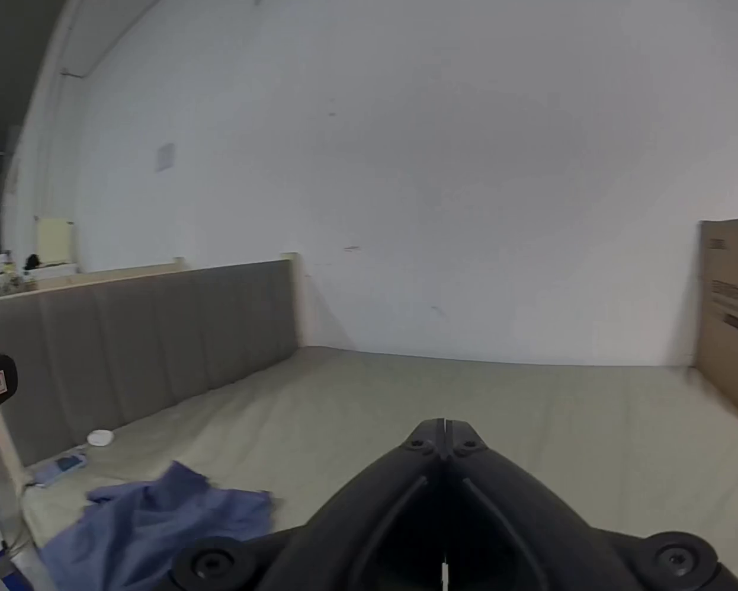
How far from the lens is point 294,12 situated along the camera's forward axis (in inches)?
50.34

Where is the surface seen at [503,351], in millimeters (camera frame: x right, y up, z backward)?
(454, -196, -1079)

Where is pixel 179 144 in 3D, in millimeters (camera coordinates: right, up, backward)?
(-1181, 864, -1730)

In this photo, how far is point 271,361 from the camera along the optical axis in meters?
1.24

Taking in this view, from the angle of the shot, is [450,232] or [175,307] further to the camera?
[450,232]

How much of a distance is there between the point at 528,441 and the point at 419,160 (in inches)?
37.41

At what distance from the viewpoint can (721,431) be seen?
407 mm

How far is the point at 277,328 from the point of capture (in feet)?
4.18

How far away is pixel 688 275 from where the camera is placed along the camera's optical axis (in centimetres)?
74.7

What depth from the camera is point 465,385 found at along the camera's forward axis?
0.91 metres

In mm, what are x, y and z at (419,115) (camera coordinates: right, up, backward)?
(157, 647, -1091)

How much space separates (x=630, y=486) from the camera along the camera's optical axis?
1.247 ft

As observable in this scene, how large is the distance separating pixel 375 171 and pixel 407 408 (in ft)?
2.75

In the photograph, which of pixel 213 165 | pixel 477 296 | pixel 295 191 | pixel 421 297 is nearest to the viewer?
pixel 477 296

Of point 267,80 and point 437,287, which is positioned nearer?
point 437,287

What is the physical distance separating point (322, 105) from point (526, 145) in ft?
2.76

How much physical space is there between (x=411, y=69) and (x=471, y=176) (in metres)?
0.49

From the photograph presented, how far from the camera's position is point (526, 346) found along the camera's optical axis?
1038mm

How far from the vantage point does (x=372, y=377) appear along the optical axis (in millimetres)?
1030

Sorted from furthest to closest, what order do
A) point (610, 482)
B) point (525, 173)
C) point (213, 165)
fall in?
1. point (213, 165)
2. point (525, 173)
3. point (610, 482)

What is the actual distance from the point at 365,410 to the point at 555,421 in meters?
0.46

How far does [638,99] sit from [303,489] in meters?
1.40
